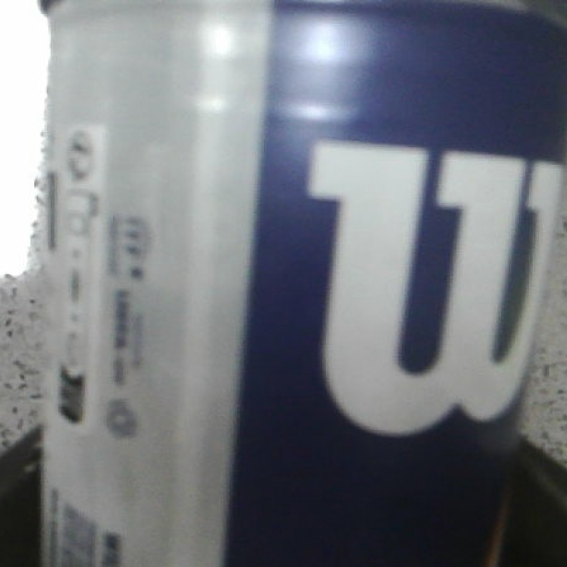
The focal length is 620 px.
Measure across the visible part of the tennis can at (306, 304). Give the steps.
True span ≈ 6.1 cm
Edge pixels: (50, 304), (540, 304)
Span in the image = 540 - 50 = 490 px
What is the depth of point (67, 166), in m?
0.070
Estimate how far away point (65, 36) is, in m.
0.069
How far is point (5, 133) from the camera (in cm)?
13.7
